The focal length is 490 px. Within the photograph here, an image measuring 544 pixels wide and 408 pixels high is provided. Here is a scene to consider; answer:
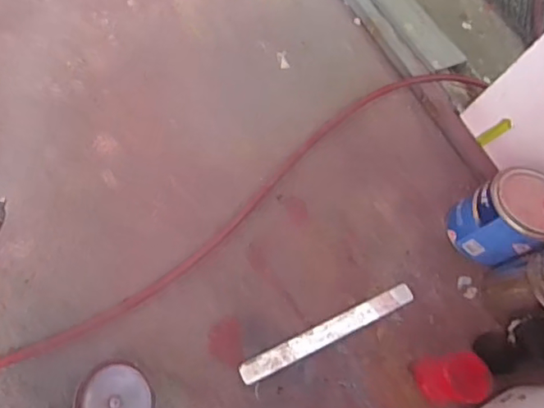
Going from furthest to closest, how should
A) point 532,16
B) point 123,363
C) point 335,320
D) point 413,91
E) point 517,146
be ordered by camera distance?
point 532,16 > point 413,91 > point 517,146 > point 335,320 > point 123,363

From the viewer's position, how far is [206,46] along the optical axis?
0.932 m

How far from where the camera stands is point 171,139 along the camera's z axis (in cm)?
84.1

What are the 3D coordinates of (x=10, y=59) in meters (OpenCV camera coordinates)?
(-0.496, -0.270, 0.825)

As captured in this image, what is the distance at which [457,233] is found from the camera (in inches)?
33.94

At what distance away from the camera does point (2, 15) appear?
857 mm

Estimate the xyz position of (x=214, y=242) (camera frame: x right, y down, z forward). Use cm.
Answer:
(-9.6, 5.8, 79.1)

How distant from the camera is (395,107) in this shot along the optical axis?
94.6 cm

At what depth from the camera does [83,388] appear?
0.655m

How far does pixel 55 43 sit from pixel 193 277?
1.697 feet

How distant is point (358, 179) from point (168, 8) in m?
0.509

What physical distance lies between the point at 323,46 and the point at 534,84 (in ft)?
1.199

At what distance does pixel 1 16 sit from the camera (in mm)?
854

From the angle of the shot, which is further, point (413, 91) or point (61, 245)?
point (413, 91)

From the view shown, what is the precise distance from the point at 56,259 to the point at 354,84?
0.627 meters

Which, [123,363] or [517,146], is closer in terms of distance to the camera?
[123,363]

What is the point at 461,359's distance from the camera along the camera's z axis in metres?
0.730

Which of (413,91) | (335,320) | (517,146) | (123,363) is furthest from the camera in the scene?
(413,91)

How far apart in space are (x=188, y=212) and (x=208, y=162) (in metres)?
0.097

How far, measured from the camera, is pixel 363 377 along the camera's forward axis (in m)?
0.775

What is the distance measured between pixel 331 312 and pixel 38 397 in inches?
16.92

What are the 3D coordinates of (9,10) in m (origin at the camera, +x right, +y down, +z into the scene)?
(-0.528, -0.388, 0.862)
